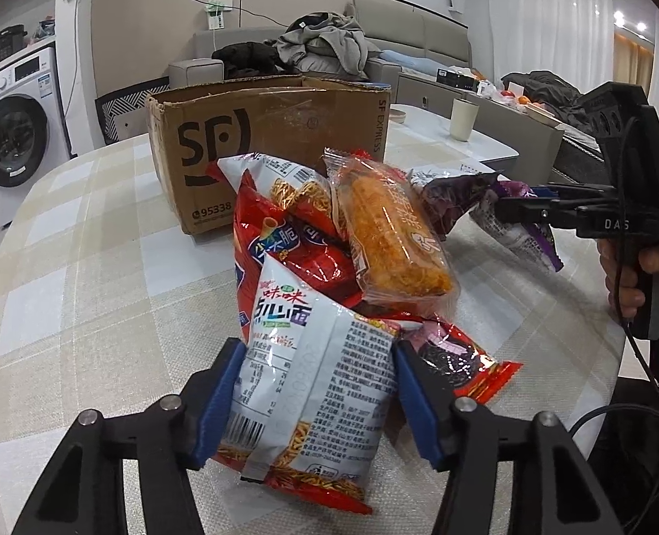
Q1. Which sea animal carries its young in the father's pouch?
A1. The male seahorse carries its young in a pouch.

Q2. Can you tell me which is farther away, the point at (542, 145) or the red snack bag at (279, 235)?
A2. the point at (542, 145)

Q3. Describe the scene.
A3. A pile of packaged snacks sits on a table with a checked cloth, in front of a cardboard box. A gripper with two fingers reaches in from the bottom, and a hand holds another black device on the right. Behind the table are a washing machine, a white cup and furniture with clothes piled on it.

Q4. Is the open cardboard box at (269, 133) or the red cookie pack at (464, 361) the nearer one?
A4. the red cookie pack

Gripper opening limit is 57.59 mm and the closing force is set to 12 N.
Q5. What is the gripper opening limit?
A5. 57.59 mm

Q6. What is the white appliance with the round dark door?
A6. A washing machine

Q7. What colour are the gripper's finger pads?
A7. The gripper's finger pads are blue.

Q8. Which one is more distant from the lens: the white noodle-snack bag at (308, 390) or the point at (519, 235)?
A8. the point at (519, 235)

